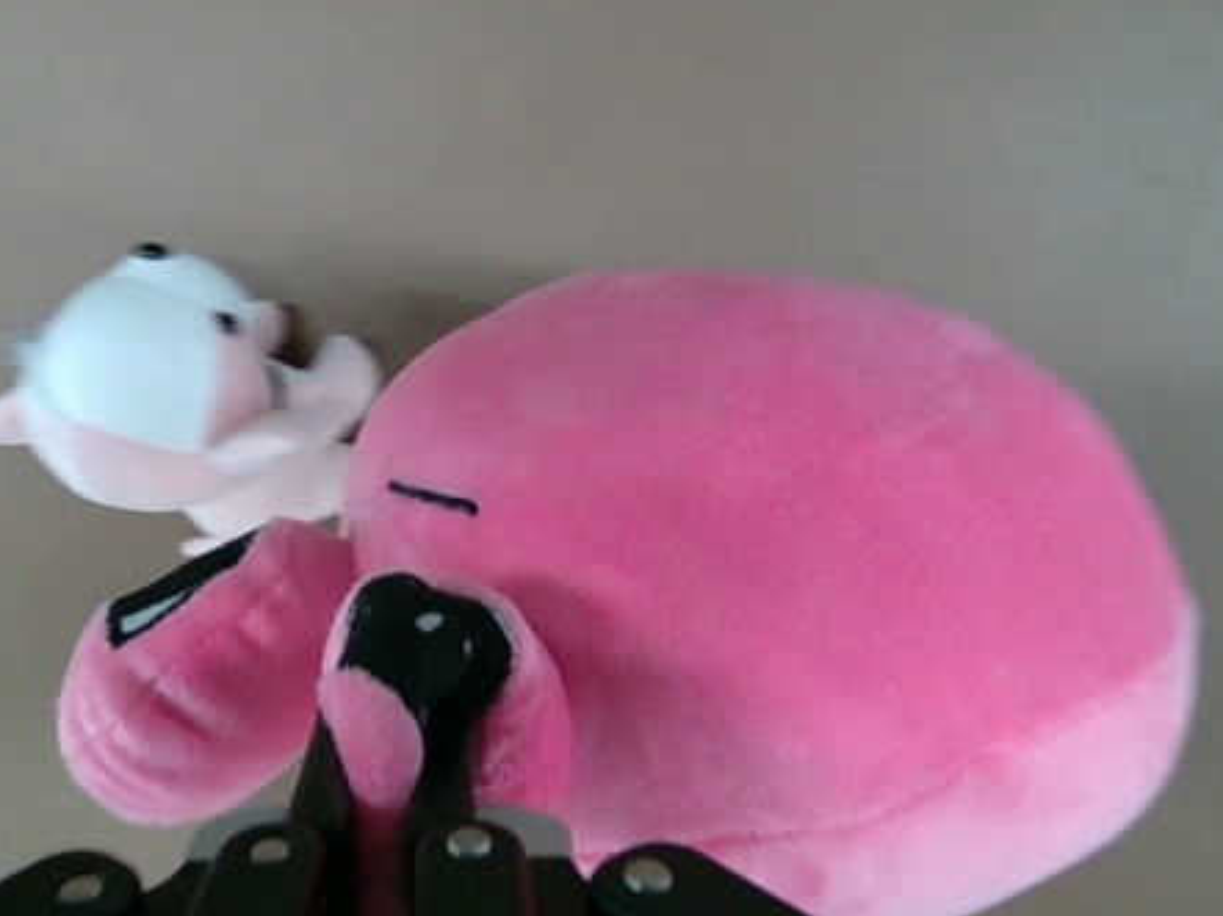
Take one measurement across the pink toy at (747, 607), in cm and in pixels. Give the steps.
Physical span ≈ 18.6 cm
Endpoints: (63, 719), (1166, 539)
Apparent span = sqrt((1166 - 63)^2 + (719 - 539)^2) = 1118 px
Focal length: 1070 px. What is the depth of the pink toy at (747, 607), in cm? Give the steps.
Distance = focal length * physical span / apparent span = 1070 * 18.6 / 1118 = 17.8 cm
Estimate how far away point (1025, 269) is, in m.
0.445
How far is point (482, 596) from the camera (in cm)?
16.1
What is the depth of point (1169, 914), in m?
0.455
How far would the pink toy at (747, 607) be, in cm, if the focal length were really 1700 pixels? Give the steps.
Distance = focal length * physical span / apparent span = 1700 * 18.6 / 1118 = 28.3 cm
